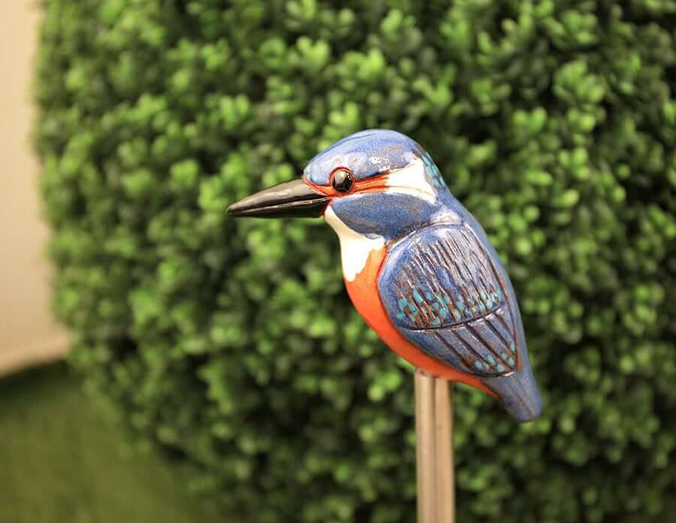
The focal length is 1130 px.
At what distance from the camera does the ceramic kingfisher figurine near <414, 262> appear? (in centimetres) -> 53.0 centimetres
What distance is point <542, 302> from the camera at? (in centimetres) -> 68.0 centimetres
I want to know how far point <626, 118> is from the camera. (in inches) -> 26.8 inches
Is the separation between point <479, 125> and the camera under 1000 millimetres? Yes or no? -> Yes
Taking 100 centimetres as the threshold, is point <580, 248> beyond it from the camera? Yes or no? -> No
